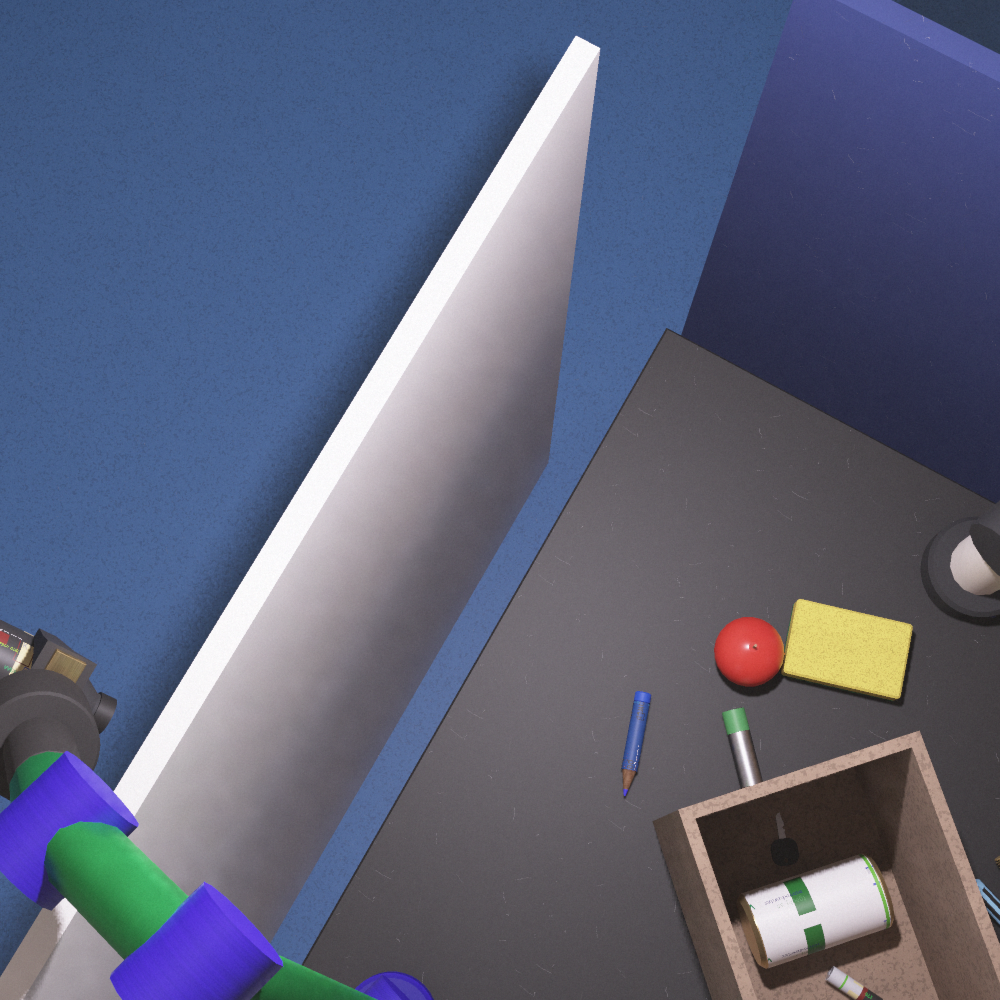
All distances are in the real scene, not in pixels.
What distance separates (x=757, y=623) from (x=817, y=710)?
0.349 feet

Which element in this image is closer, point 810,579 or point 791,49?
point 791,49

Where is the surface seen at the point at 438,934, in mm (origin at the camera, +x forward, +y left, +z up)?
(1493, 55, -386)

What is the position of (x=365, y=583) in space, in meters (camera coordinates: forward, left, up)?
(1.463, 0.117, -0.073)

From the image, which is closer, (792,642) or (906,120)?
(906,120)

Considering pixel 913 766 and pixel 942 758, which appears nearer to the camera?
pixel 913 766

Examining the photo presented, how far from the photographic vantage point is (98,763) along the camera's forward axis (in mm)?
2289

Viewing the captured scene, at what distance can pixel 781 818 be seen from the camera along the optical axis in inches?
59.50

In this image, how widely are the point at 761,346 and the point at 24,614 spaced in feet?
3.595

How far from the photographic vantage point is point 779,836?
150.8cm

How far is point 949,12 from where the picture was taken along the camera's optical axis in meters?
2.549

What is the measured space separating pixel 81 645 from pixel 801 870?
118.9 cm

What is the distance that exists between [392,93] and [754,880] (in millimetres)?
1442

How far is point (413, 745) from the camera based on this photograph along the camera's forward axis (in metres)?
2.296

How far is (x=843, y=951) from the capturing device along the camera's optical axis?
4.883 feet

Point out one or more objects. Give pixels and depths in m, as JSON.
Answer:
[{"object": "key", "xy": [783, 846], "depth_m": 1.505}, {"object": "can", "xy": [815, 910], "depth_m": 1.432}]

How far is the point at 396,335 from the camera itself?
1165 mm

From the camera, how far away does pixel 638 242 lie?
2463mm
